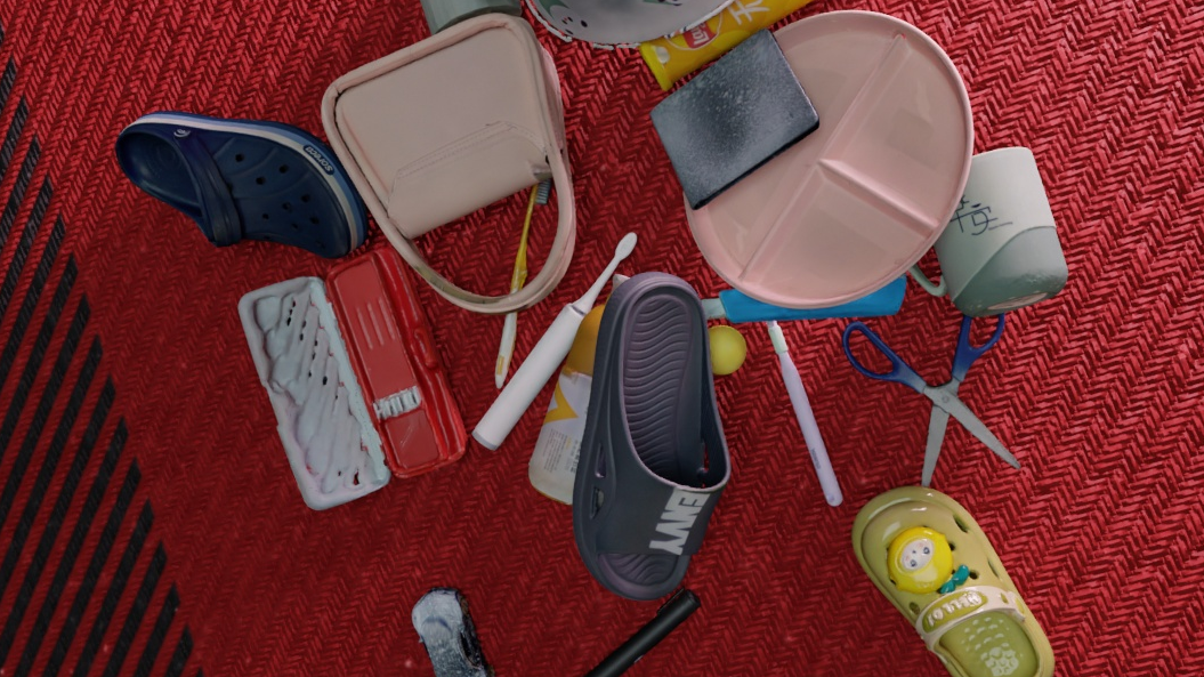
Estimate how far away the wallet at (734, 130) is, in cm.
82.5
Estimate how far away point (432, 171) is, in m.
0.827
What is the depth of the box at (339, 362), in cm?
91.6
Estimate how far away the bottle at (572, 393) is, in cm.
85.8
